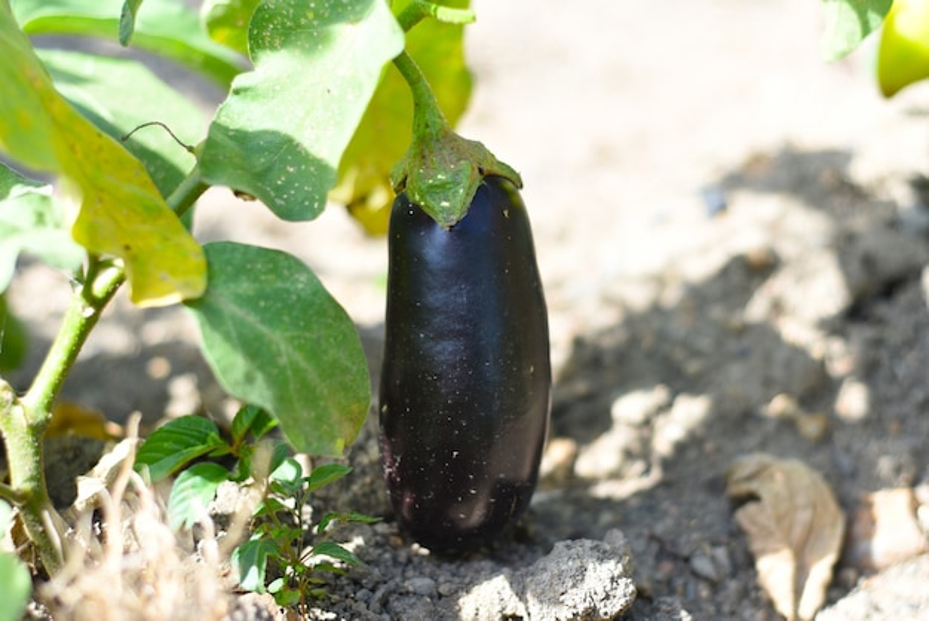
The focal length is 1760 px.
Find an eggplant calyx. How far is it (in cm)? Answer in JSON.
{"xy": [447, 174], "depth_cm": 72.8}
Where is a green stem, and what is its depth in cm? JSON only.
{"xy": [422, 98], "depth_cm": 73.5}
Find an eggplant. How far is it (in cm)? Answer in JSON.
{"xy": [463, 370], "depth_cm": 74.1}
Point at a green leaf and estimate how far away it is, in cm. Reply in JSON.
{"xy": [284, 345], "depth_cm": 68.2}
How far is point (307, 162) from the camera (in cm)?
68.0
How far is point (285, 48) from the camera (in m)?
0.695
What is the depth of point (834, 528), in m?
0.844
